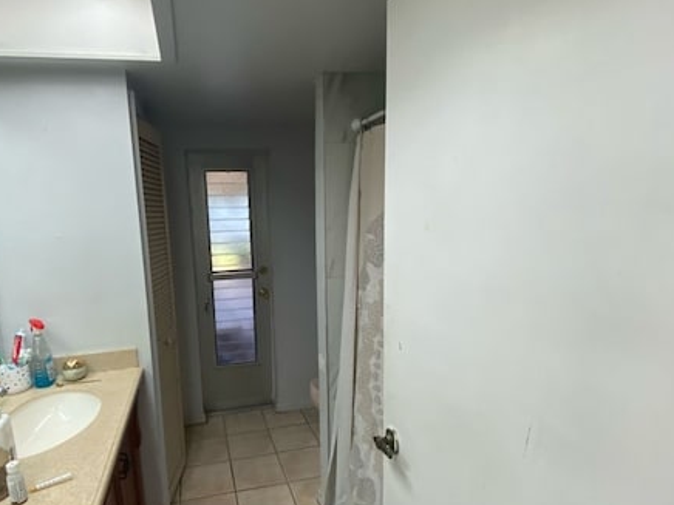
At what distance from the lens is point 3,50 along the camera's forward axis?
1257 mm

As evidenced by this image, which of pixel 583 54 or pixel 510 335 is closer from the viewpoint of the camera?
pixel 583 54

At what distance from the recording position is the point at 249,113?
2.33 meters

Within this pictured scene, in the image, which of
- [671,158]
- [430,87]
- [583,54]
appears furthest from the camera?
[430,87]

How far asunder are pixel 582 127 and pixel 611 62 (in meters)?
0.07

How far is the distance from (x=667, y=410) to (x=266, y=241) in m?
2.50

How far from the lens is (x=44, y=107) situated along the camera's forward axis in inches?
55.1

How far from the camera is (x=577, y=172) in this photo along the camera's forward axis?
58 cm

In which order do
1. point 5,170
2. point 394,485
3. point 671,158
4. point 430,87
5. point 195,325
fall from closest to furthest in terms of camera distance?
point 671,158 → point 430,87 → point 394,485 → point 5,170 → point 195,325

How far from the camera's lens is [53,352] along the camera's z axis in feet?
4.85

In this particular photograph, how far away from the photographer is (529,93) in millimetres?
652

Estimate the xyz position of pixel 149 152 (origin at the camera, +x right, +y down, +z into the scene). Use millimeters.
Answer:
(-902, -473, 1811)

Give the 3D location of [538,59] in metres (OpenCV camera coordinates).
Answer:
(0.27, -0.27, 0.64)

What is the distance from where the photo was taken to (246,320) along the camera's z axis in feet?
9.61

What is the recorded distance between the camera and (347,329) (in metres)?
1.71

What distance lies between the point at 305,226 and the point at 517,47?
7.47 feet

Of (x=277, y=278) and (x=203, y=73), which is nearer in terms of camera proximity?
(x=203, y=73)

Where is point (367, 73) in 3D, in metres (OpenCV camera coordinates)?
(0.11, -0.77, 1.83)

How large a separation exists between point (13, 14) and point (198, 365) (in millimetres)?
2167

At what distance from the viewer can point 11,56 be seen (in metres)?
1.25

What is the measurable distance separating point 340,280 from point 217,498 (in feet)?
4.51

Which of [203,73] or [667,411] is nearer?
[667,411]

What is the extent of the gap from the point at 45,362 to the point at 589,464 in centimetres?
171
